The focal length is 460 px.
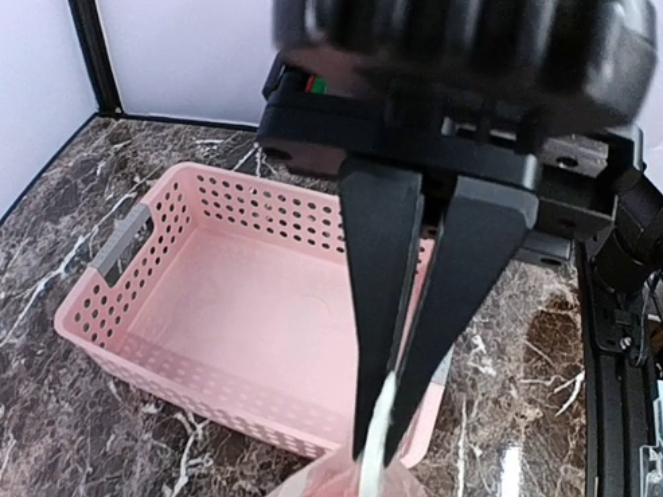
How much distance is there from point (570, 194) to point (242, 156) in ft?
1.653

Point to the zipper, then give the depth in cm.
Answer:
[374,446], 10.2 cm

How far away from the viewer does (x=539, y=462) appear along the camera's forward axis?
32.8cm

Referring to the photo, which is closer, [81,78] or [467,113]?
[467,113]

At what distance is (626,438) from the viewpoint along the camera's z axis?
13.25 inches

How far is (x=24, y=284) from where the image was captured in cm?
44.2

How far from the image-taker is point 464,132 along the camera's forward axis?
10.6 centimetres

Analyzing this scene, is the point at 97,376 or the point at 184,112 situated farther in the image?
the point at 184,112

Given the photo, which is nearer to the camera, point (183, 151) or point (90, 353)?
point (90, 353)

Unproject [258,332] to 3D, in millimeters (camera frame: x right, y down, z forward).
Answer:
(-66, 75, 407)

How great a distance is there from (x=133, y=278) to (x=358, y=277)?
351mm

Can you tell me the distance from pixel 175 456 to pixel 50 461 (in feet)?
0.395

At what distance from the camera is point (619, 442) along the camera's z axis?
332 millimetres

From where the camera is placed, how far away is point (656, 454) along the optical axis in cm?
31.6

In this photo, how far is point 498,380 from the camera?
380 mm

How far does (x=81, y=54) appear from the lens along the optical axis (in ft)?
2.049

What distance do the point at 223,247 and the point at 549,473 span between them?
14.82 inches

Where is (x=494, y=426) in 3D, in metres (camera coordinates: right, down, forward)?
(0.137, 0.149, 0.352)
